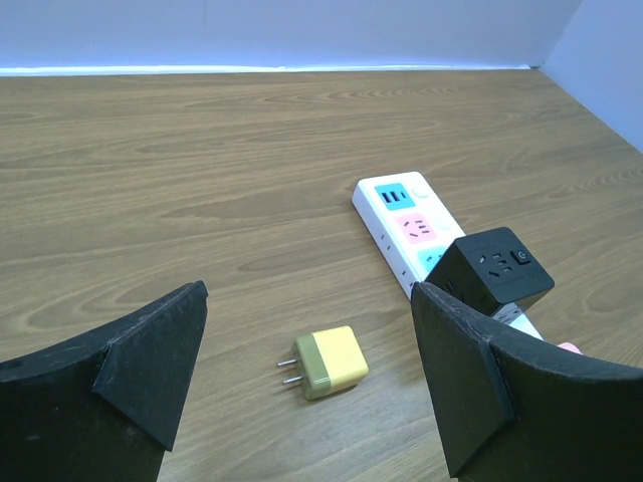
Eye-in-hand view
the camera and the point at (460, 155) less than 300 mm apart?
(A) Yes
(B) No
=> (B) No
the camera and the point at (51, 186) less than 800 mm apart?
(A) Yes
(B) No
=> (A) Yes
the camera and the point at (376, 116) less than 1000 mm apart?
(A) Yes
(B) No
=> (A) Yes
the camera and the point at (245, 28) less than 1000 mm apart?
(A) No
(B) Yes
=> (B) Yes
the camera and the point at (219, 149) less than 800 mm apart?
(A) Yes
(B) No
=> (A) Yes
